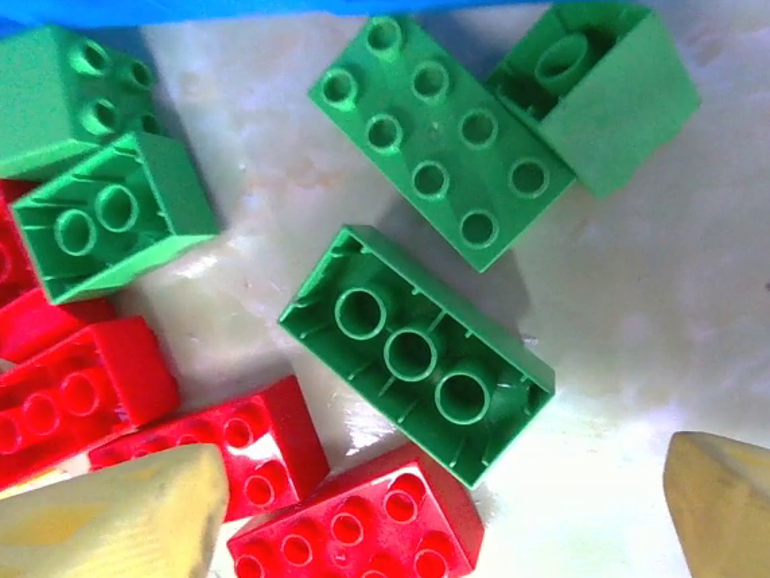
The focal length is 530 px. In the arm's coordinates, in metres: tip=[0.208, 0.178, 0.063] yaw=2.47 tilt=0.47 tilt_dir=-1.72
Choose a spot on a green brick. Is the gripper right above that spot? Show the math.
Green brick: pixel (455, 381)
Spot straight below the gripper: (475, 411)
Offset right in the image ≈ -0.006 m
Offset up in the image ≈ 0.004 m
Image right, in the arm's axes = (cos(yaw), sin(yaw)) = (cos(2.47), sin(2.47)) = (-0.783, 0.622)
Image up, in the arm's axes = (-sin(yaw), cos(yaw)) = (-0.622, -0.783)
Move = offset right × image right + offset up × image up = -0.006 × (-0.783, 0.622) + 0.004 × (-0.622, -0.783) = (0.002, -0.007) m
Goal = tip + move = (0.208, 0.178) + (0.002, -0.007) = (0.210, 0.171) m
Distance to move = √(0.002² + (-0.007)²) = 0.007 m
Lined up (within 0.02 m)? 0.007 < 0.02, so yes
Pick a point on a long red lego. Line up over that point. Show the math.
Long red lego: pixel (393, 519)
Spot straight below the gripper: (475, 411)
Offset right in the image ≈ -0.021 m
Offset up in the image ≈ -0.028 m
Image right, in the arm's axes = (cos(yaw), sin(yaw)) = (cos(2.47), sin(2.47)) = (-0.783, 0.622)
Image up, in the arm's axes = (-sin(yaw), cos(yaw)) = (-0.622, -0.783)
Move = offset right × image right + offset up × image up = -0.021 × (-0.783, 0.622) + (-0.028) × (-0.622, -0.783) = (0.034, 0.009) m
Goal = tip + move = (0.208, 0.178) + (0.034, 0.009) = (0.242, 0.187) m
Distance to move = √(0.034² + 0.009²) = 0.035 m
Lined up to begin with (within 0.02 m)? 0.035 ≥ 0.02, so no
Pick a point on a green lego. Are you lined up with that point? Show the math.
Green lego: pixel (117, 216)
Spot straight below the gripper: (475, 411)
Offset right in the image ≈ -0.102 m
Offset up in the image ≈ 0.049 m
Image right, in the arm's axes = (cos(yaw), sin(yaw)) = (cos(2.47), sin(2.47)) = (-0.783, 0.622)
Image up, in the arm's axes = (-sin(yaw), cos(yaw)) = (-0.622, -0.783)
Move = offset right × image right + offset up × image up = -0.102 × (-0.783, 0.622) + 0.049 × (-0.622, -0.783) = (0.049, -0.102) m
Goal = tip + move = (0.208, 0.178) + (0.049, -0.102) = (0.257, 0.076) m
Distance to move = √(0.049² + (-0.102)²) = 0.113 m
Lined up (within 0.02 m)? 0.113 ≥ 0.02, so no
